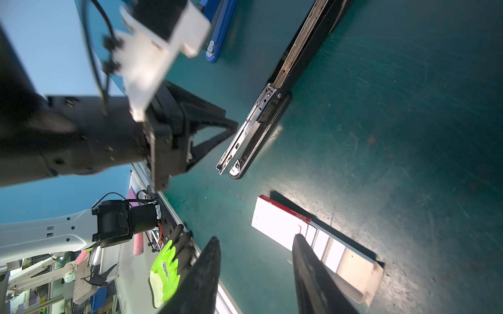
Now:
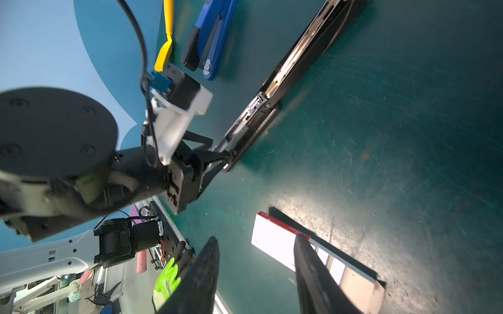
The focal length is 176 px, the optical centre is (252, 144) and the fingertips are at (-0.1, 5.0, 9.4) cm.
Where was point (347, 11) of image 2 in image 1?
out of view
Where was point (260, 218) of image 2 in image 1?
[261, 201]
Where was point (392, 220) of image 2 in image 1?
[394, 204]
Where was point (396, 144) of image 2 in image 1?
[404, 128]
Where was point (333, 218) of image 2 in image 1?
[334, 201]
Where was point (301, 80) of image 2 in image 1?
[310, 65]
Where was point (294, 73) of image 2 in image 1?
[302, 58]
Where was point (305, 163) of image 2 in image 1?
[309, 147]
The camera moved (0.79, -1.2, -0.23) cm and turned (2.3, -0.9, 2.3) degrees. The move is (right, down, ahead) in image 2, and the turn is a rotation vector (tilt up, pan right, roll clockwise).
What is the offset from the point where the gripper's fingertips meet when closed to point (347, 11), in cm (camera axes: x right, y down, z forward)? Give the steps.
In image 1: out of view, so can't triangulate
Estimated depth ≈ 17.1 cm
Right of the camera ≈ 9.2 cm
Down from the camera ≈ -12.0 cm
From the fingertips = (right, down, depth) - fingertips = (9.2, -12.0, 17.1) - (-0.1, 5.0, 9.4) = (9.3, -17.0, 7.7) cm
Between the fingers? no
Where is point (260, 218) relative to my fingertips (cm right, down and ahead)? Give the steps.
In image 1: (261, 201)
Lens distortion: small
Without the rotation = (261, 201) rotated by (-2.3, 0.9, -2.3) degrees = (266, 209)
Shift in y = 209 - 218 = -9 px, too small to triangulate
Estimated depth ≈ 22.5 cm
Right of the camera ≈ 0.9 cm
Down from the camera ≈ 8.9 cm
From the fingertips = (right, down, depth) - fingertips = (0.9, 8.9, 22.5) - (-0.1, 5.0, 9.4) = (1.0, 3.9, 13.1) cm
Between the fingers? no
